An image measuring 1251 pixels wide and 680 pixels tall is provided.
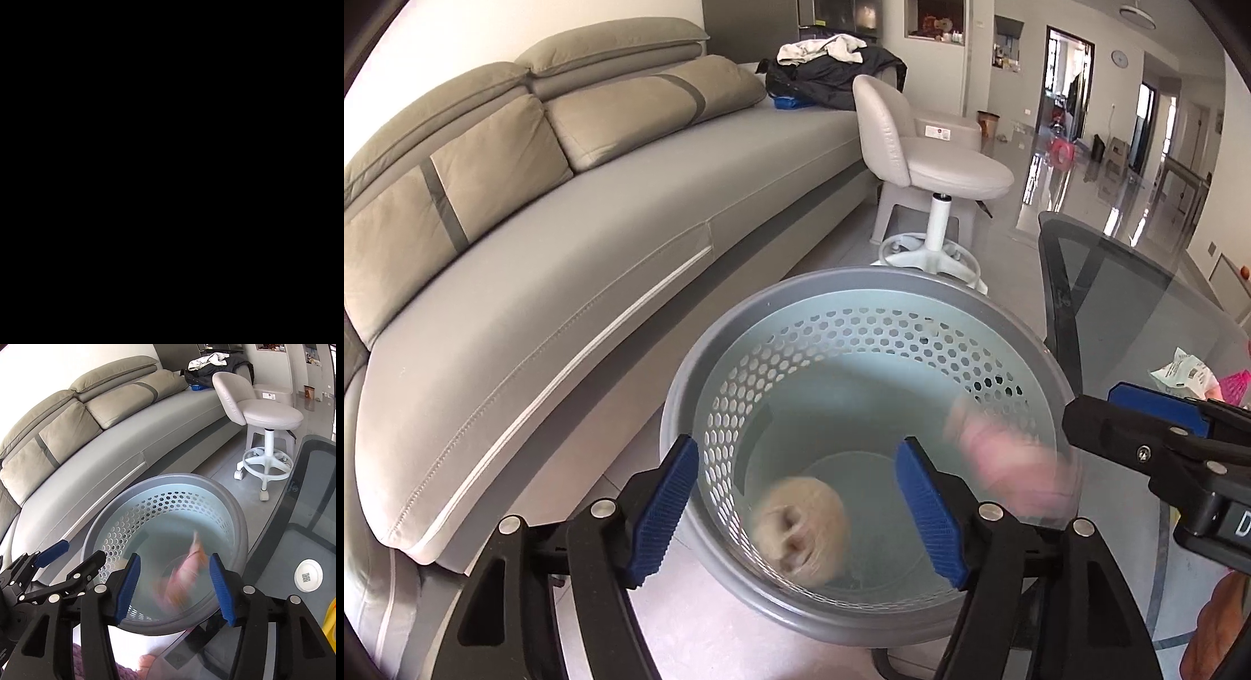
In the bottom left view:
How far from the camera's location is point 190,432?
0.625m

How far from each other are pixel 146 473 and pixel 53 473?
2.027 ft

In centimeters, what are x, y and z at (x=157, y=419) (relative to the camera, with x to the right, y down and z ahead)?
(-4.2, -34.6, 53.9)

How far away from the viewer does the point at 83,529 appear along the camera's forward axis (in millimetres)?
518

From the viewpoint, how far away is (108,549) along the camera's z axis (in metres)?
0.299

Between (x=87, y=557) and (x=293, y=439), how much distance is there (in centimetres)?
111.3

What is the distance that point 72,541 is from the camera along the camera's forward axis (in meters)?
0.505

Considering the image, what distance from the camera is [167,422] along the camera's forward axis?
0.539 metres

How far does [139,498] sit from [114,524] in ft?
0.240

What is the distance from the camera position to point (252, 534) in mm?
619

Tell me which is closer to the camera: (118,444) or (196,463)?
(118,444)

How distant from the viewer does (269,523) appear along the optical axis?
0.644 feet

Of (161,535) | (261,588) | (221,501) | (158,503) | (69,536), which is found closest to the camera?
(261,588)

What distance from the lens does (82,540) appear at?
53.3 centimetres

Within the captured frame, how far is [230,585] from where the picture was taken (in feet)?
0.257

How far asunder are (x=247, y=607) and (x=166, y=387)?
124.1 cm

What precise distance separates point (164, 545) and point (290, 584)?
0.296 metres

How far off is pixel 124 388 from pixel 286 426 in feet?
3.323

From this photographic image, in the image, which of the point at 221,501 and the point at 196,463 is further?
the point at 196,463

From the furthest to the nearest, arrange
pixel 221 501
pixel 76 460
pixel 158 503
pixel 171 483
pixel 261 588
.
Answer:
1. pixel 76 460
2. pixel 158 503
3. pixel 171 483
4. pixel 221 501
5. pixel 261 588

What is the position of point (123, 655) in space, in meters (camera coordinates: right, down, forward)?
(-0.197, 0.593, 0.463)

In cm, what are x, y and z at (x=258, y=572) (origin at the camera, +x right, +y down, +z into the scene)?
(11.0, 7.2, 16.6)

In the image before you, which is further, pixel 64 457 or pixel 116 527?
pixel 64 457
